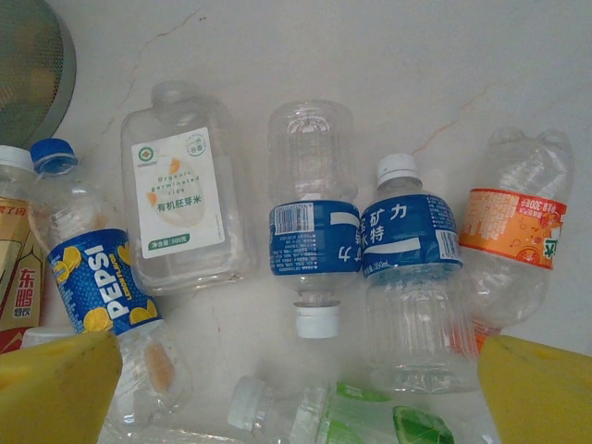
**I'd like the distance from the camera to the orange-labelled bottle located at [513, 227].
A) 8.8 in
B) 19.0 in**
A

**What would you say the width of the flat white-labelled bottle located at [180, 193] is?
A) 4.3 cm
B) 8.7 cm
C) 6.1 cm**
B

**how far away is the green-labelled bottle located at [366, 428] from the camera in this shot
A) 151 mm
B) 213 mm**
B

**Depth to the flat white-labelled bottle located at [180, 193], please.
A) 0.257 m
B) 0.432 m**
A

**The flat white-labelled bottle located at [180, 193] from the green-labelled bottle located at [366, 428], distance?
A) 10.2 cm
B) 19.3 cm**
B

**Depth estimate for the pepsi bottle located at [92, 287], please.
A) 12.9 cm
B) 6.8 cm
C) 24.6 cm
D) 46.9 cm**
C

